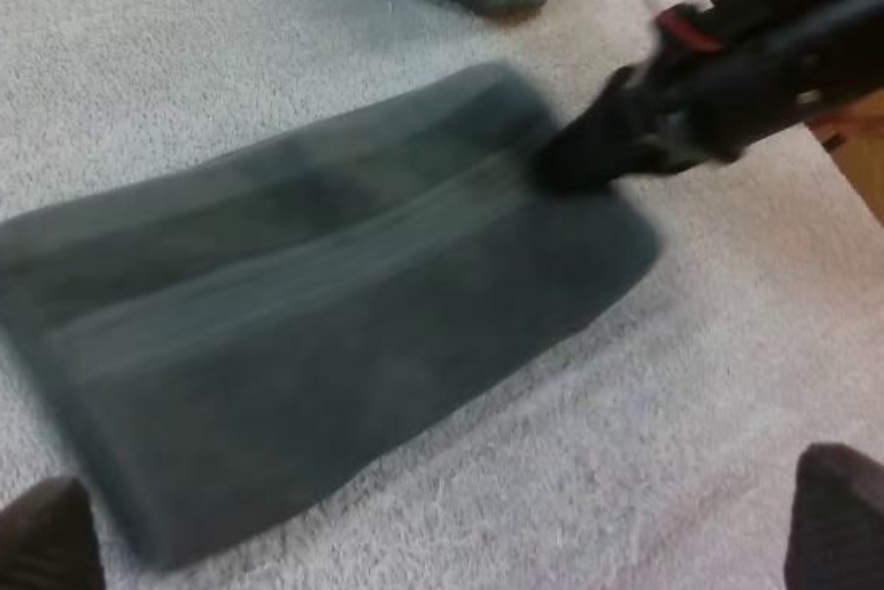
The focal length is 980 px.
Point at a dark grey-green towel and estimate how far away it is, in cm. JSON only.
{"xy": [237, 328], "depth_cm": 36.4}
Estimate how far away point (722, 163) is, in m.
0.394
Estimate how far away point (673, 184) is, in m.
0.520
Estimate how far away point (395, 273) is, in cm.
40.8
